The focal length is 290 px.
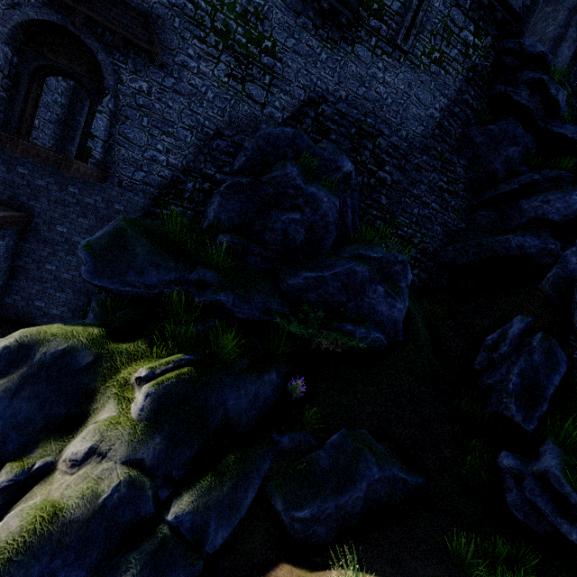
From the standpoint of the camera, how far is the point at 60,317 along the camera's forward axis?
1127 centimetres

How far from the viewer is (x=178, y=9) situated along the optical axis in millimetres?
10070

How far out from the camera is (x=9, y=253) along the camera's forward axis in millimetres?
9969

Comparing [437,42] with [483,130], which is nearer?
[437,42]

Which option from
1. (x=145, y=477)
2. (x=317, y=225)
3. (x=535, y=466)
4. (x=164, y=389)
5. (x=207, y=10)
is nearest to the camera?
(x=145, y=477)

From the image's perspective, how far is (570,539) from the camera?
485 centimetres

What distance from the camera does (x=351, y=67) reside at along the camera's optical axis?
12.2 m

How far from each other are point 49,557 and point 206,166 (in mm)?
11065

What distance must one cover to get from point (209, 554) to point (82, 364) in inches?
155

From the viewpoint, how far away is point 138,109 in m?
10.4

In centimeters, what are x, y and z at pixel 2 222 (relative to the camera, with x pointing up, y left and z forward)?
(198, 857, 864)

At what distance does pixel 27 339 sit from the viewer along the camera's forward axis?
508cm

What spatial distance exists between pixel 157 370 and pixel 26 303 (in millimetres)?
9191

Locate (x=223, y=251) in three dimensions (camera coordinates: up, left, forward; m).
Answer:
(1.10, 1.92, 8.46)

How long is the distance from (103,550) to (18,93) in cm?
1364

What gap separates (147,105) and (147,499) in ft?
39.3

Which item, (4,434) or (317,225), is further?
(317,225)

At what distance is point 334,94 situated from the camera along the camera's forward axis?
40.3 ft

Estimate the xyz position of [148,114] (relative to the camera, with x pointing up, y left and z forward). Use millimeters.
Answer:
(6387, 5133, 10562)

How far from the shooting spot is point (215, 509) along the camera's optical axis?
4.92m

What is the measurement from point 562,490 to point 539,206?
12926 mm

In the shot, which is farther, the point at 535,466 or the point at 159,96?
the point at 159,96

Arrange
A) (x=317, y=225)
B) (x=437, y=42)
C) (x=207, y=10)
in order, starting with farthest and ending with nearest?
(x=437, y=42)
(x=207, y=10)
(x=317, y=225)
